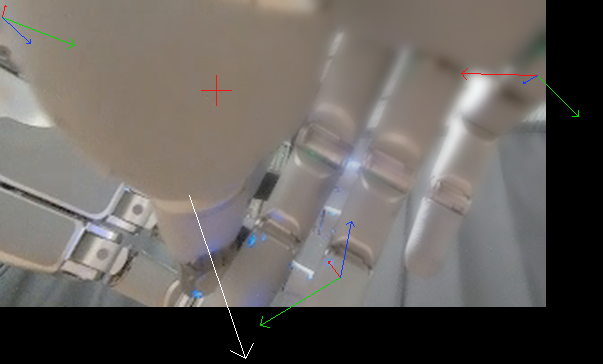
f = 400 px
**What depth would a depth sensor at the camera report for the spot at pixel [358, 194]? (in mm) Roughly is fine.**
116 mm

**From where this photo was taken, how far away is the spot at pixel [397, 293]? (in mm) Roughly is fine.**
548 mm

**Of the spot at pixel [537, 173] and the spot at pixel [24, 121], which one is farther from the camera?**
The spot at pixel [537, 173]

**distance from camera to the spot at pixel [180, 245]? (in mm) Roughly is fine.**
97 mm

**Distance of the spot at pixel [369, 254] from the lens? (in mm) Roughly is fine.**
115 mm

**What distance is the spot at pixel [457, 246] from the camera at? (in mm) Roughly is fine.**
564 mm

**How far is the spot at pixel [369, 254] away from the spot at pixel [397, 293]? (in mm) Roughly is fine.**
485 mm

